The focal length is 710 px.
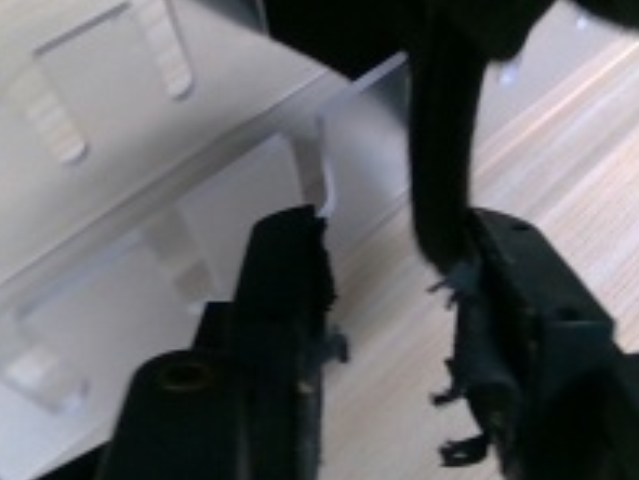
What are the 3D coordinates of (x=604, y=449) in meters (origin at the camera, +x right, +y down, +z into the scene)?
(0.031, 0.023, 0.076)

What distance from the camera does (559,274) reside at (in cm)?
8.6

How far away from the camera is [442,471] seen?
0.606ft

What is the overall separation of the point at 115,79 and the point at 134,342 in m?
0.08

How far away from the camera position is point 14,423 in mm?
156

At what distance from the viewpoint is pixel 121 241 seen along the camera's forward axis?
0.472ft

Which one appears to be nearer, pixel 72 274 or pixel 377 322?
pixel 72 274

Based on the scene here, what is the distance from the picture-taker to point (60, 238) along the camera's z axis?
22.0 centimetres

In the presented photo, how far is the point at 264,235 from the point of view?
109mm

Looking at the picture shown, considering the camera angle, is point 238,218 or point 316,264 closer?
point 316,264

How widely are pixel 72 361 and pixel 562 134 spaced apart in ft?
0.58

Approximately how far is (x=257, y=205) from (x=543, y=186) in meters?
0.11

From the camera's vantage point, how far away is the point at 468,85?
8.1cm

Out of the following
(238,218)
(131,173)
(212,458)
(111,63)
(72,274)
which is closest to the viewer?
(212,458)

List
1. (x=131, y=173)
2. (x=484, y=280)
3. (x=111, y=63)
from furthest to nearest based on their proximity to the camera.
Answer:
(x=131, y=173), (x=111, y=63), (x=484, y=280)

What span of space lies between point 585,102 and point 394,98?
0.11 metres

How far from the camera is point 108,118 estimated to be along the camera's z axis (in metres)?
0.20

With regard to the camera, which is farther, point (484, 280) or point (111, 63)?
point (111, 63)

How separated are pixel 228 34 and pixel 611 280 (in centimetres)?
13.9

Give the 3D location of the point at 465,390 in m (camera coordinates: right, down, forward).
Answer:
(0.017, 0.018, 0.084)

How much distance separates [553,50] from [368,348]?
0.375 ft

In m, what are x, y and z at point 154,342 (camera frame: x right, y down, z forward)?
(-0.040, 0.025, 0.170)

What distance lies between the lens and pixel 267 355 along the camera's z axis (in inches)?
3.11
